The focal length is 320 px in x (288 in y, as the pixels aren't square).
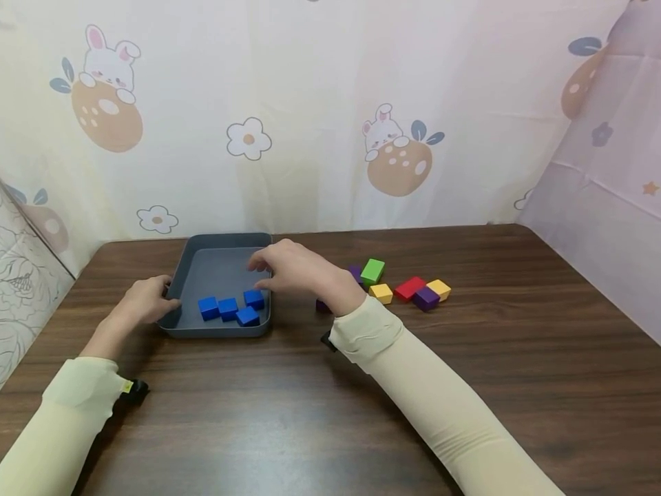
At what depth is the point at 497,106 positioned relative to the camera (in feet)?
2.041

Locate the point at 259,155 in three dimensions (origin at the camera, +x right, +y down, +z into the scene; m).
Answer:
(-0.139, -0.202, 0.616)

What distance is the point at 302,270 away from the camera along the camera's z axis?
0.415 meters

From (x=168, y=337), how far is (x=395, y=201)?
1.813ft

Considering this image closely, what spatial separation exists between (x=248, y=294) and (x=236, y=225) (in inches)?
9.30

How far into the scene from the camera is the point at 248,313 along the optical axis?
52.3 centimetres

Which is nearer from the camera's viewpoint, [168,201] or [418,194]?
[168,201]

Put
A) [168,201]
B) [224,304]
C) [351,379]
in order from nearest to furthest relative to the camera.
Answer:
[351,379], [224,304], [168,201]

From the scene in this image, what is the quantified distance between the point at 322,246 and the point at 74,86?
1.815 feet

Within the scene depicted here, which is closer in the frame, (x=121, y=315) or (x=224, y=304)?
(x=121, y=315)

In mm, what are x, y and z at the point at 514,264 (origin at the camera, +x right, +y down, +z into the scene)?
(360, 37, 704)

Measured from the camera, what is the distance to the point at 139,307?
43.5 cm

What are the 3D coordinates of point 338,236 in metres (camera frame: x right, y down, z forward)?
(0.017, -0.029, 0.751)

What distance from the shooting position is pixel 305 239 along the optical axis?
741 mm

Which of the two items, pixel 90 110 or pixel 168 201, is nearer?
pixel 90 110

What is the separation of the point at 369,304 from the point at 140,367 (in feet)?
1.203

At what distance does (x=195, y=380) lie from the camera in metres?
0.451

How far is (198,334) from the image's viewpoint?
511 millimetres

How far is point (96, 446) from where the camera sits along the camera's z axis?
1.217 ft

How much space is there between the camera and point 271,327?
539 millimetres

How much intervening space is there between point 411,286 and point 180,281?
43.6 cm

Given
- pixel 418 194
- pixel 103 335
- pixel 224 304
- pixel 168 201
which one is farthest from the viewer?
pixel 418 194

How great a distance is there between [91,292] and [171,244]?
0.657 ft
